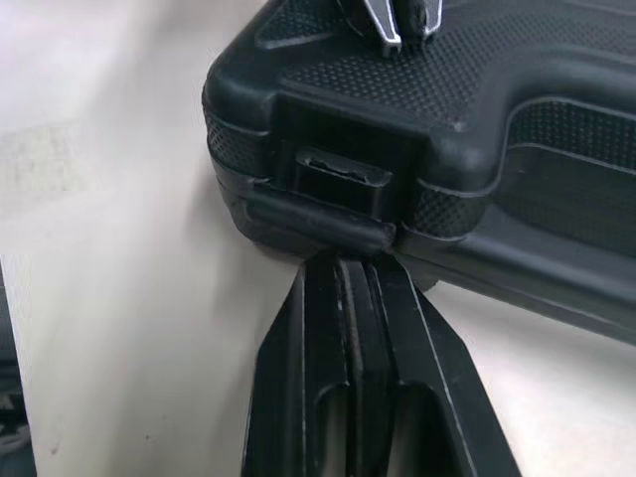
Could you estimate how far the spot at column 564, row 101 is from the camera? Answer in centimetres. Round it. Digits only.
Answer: 8
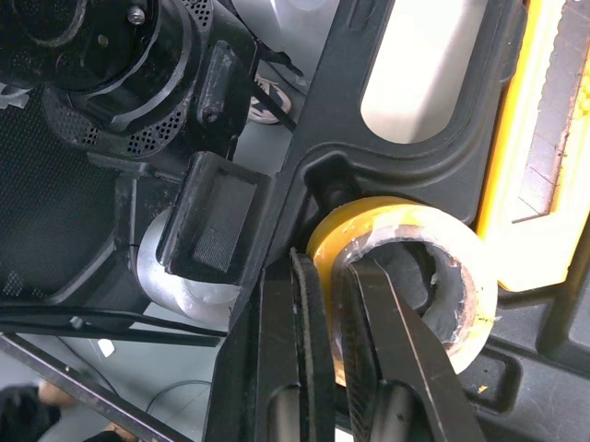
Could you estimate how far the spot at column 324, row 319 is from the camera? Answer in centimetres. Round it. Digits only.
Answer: 7
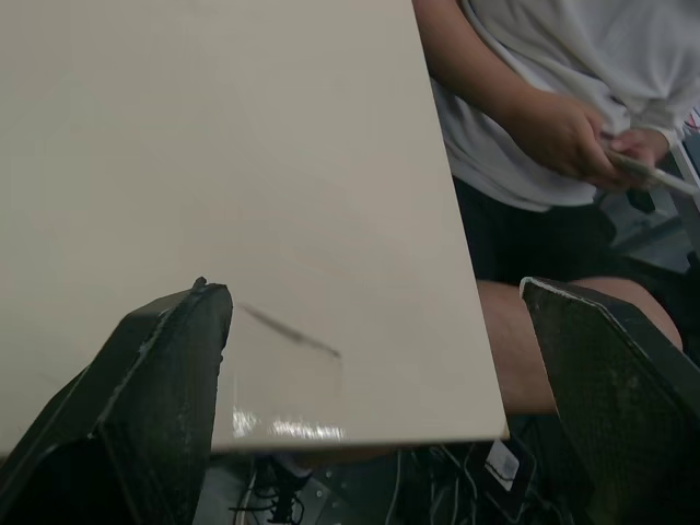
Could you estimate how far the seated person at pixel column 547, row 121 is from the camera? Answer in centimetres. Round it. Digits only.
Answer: 48
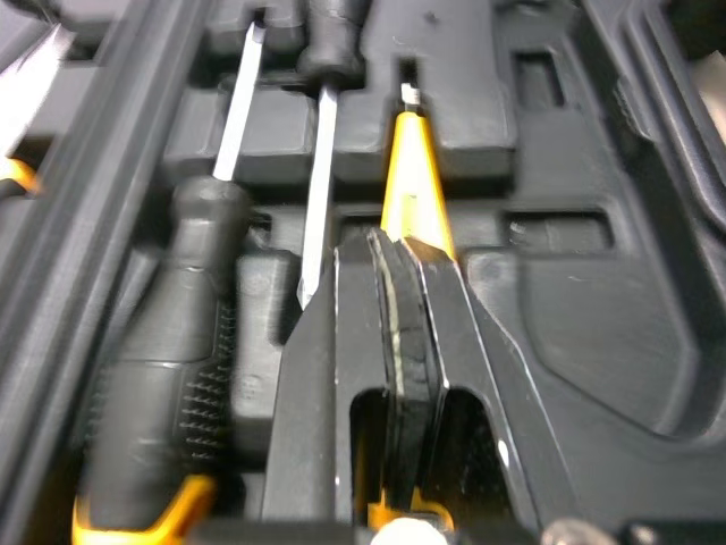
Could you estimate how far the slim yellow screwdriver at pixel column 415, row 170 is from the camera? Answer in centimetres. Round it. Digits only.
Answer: 11
